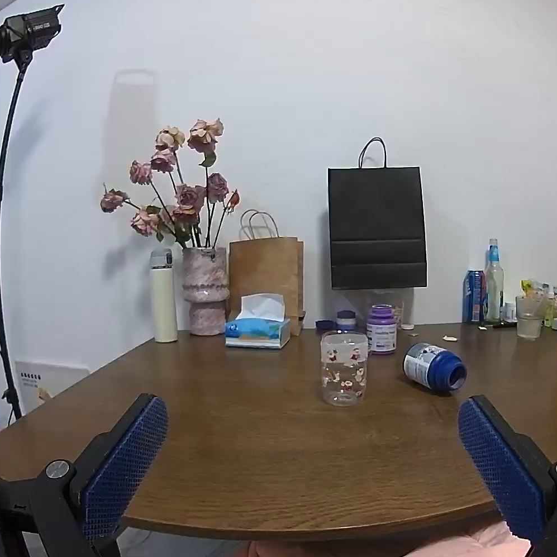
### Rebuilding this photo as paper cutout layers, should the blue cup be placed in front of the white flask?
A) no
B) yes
B

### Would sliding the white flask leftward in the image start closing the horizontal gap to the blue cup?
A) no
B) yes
A

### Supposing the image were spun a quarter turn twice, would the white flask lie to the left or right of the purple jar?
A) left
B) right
B

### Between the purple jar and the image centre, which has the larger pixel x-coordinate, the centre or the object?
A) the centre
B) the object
B

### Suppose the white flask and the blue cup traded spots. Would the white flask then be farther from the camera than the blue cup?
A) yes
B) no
B

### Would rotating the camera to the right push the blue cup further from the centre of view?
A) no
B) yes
A

